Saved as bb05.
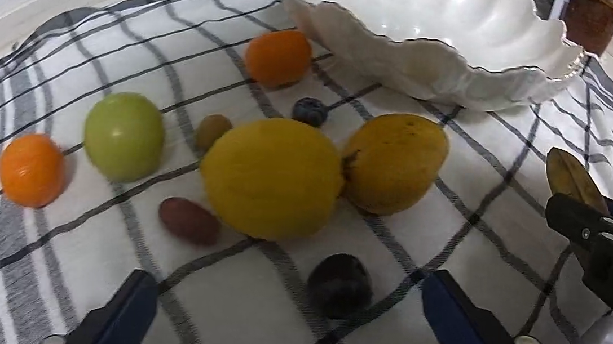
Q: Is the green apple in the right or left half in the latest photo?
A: Left.
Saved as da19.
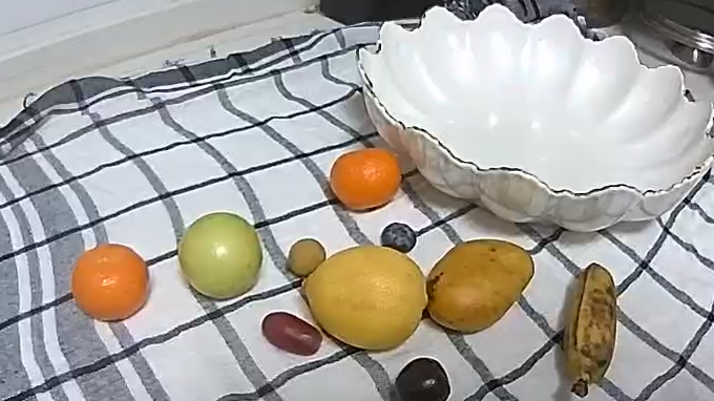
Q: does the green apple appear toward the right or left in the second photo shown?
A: Left.
